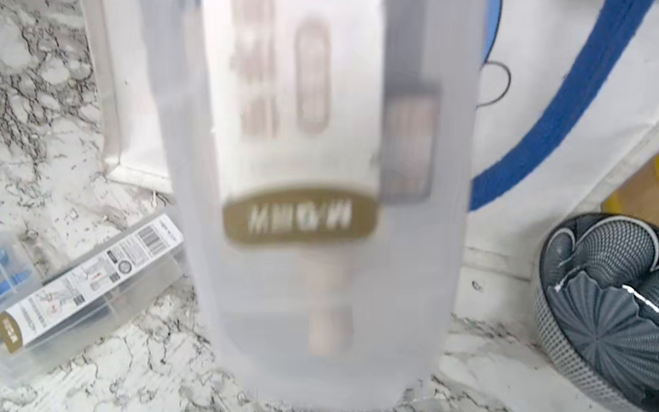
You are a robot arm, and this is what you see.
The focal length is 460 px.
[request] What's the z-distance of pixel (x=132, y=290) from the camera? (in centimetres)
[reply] 25.9 centimetres
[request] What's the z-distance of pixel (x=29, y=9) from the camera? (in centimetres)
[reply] 40.5 centimetres
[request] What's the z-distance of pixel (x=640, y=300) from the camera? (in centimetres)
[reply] 31.4 centimetres
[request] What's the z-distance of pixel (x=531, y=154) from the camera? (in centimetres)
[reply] 21.3 centimetres
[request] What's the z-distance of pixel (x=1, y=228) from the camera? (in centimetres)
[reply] 27.9 centimetres
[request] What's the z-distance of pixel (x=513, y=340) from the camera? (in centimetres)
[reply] 30.9 centimetres
